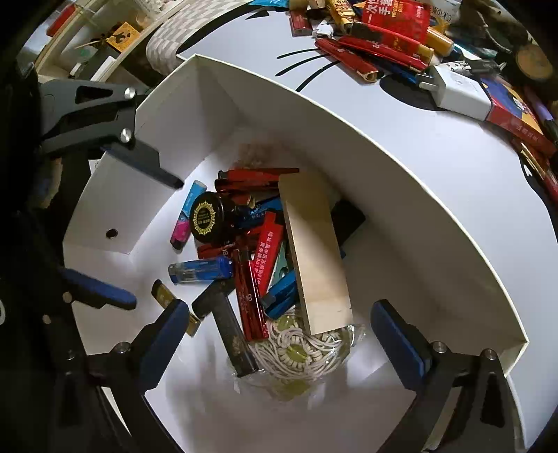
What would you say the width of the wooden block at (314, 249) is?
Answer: The wooden block at (314, 249) measures 34 millimeters across.
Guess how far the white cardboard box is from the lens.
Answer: The distance between the lens and the white cardboard box is 126 millimeters.
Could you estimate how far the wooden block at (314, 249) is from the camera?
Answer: In camera coordinates, the wooden block at (314, 249) has a depth of 152 millimeters.
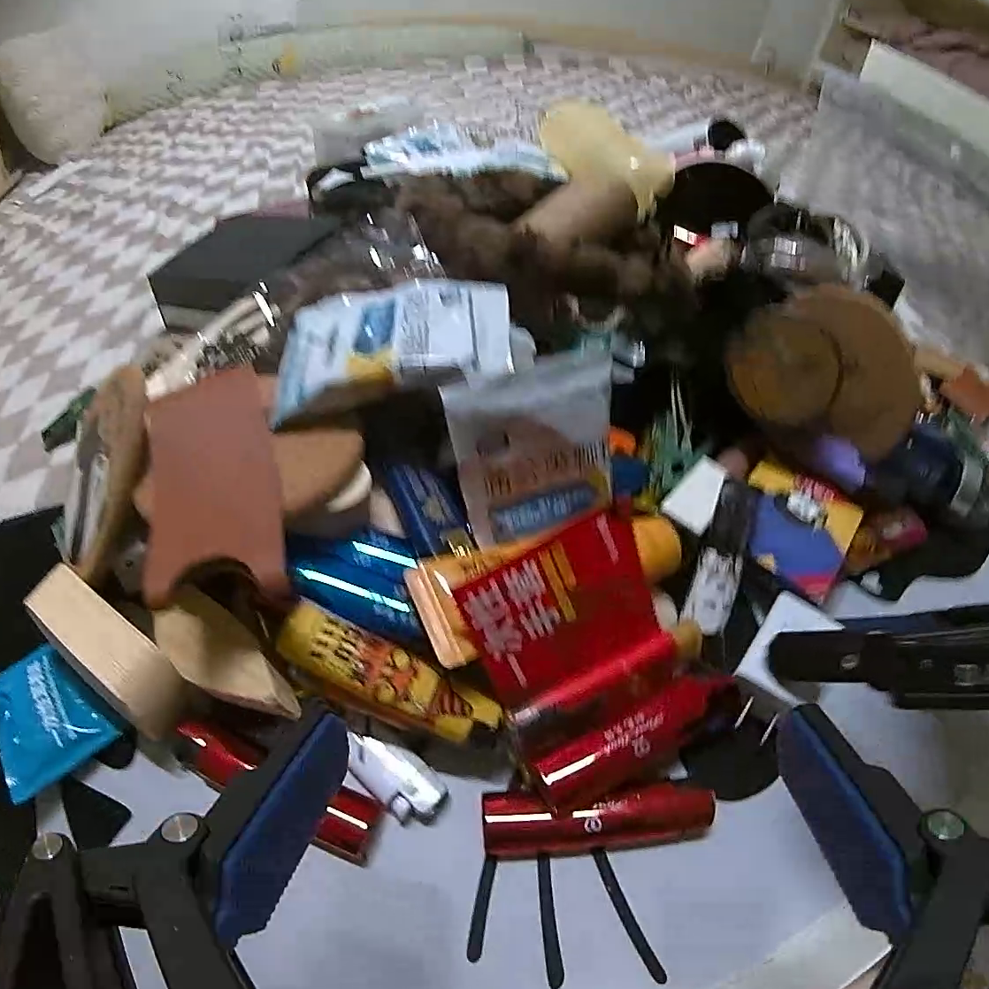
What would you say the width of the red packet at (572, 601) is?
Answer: The red packet at (572, 601) measures 61 millimeters across.
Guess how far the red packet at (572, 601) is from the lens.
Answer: The distance between the lens and the red packet at (572, 601) is 173 millimeters.
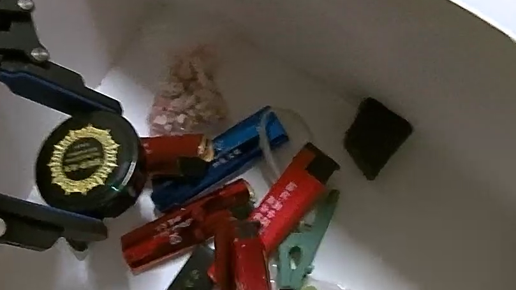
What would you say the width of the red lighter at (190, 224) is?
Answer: The red lighter at (190, 224) measures 21 millimeters across.
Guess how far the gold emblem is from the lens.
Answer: The distance between the lens and the gold emblem is 150 millimeters.
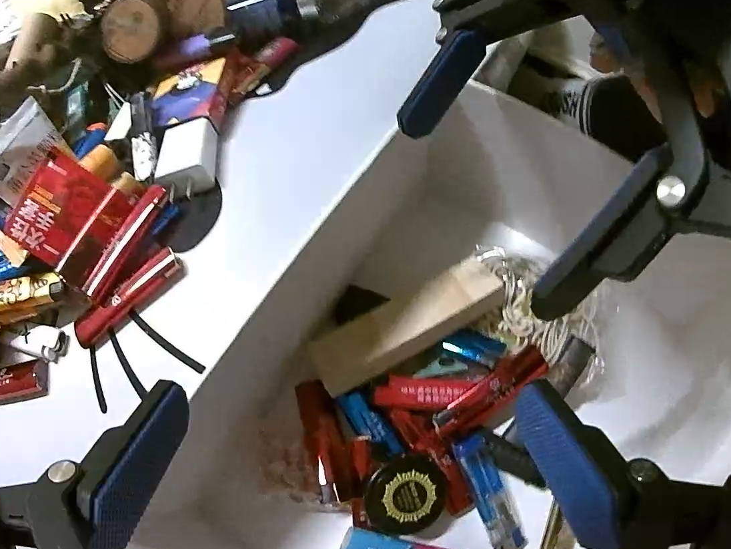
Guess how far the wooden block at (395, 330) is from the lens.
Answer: The distance between the lens and the wooden block at (395, 330) is 239 millimeters.
